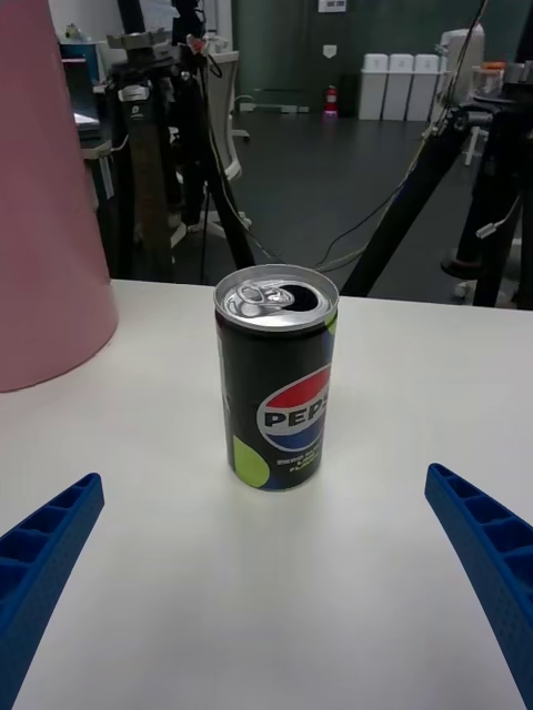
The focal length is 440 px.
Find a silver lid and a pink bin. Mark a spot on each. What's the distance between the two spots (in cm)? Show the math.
Silver lid: at (269, 296), depth ≈ 18.4 cm
Pink bin: at (56, 296), depth ≈ 27.3 cm
Offset across the image ≈ 13.3 cm
Depth offset = 27.3 - 18.4 = 8.9 cm
Distance = √(offset across the image² + depth offset²) = √(13.3² + 8.9²) = 16.0 cm
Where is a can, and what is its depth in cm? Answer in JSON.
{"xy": [277, 341], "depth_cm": 16.6}
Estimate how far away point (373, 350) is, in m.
0.322
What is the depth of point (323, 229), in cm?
281.4
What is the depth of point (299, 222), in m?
2.902
